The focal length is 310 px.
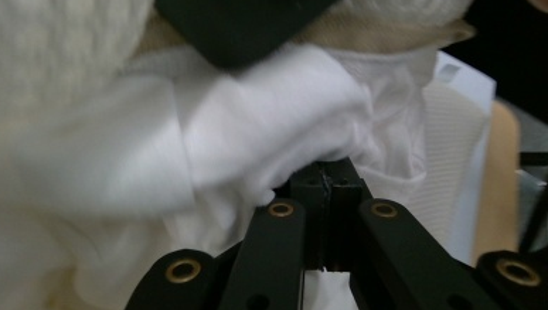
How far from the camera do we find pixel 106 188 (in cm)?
6.9

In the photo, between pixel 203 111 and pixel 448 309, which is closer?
pixel 448 309

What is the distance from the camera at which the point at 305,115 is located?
8.2cm

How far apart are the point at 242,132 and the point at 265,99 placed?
10 mm

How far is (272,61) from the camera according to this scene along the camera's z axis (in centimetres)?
8.0

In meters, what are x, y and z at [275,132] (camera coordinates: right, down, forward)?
(0.000, -0.006, 0.079)

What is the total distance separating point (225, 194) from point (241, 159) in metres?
0.016

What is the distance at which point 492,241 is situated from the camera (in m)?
0.235

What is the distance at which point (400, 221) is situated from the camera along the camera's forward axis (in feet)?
0.225

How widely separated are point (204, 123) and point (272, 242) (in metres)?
0.032

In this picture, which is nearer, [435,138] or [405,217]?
[405,217]

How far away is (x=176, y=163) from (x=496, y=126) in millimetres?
332

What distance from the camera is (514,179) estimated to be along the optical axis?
27.4 centimetres

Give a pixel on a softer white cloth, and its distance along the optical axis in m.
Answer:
(265, 129), 0.078 m

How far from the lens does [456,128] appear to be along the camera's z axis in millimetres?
255

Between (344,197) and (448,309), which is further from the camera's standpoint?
(344,197)

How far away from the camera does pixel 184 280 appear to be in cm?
5.6

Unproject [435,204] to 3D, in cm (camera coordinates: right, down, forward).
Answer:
(11.5, 3.5, 21.5)
